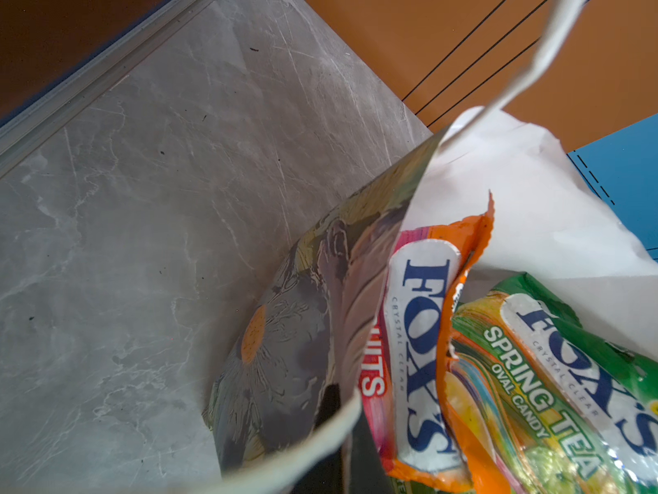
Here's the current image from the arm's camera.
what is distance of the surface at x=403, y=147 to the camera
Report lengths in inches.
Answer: 19.2
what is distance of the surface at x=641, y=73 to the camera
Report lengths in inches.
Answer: 14.2
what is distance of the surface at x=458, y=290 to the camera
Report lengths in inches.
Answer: 4.6
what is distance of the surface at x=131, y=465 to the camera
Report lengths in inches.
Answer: 9.3
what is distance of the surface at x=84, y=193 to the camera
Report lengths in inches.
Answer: 10.3
